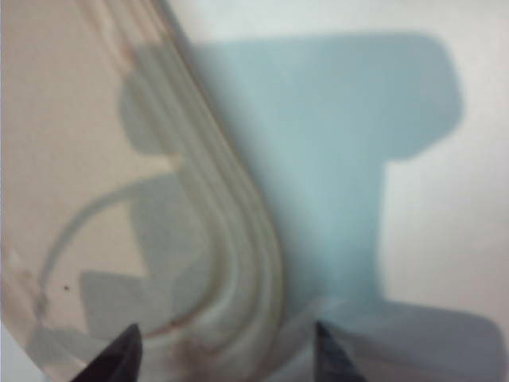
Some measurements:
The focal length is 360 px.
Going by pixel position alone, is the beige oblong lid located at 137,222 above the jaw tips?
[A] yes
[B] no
A
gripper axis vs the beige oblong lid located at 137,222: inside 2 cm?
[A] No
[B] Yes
A
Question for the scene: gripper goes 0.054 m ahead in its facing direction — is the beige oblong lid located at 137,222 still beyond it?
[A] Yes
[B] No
B
